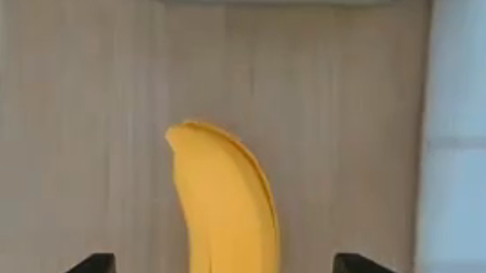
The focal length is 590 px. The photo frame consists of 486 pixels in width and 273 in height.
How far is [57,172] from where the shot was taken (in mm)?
232

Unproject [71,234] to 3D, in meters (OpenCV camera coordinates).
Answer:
(-0.070, 0.040, 0.230)

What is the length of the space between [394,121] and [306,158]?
0.129ft

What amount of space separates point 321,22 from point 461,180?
0.274ft

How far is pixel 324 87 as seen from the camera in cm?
24.7

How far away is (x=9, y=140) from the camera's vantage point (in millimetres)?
231

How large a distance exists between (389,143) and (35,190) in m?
0.146

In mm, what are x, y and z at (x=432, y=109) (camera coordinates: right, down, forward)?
(74, -10, 243)

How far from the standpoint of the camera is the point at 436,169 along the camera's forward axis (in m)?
0.239

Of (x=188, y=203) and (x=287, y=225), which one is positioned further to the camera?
(x=287, y=225)

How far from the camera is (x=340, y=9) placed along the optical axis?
0.251 metres

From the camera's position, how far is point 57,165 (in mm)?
232

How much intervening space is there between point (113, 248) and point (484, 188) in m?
0.147

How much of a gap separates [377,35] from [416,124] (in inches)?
1.57

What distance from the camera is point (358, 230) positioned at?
243 mm

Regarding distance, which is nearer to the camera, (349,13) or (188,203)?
(188,203)

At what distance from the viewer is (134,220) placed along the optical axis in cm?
23.4

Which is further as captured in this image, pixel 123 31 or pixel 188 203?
pixel 123 31

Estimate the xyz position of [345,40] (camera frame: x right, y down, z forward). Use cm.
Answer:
(4.1, -3.9, 25.0)

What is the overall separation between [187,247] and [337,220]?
62 millimetres

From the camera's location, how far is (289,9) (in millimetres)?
249
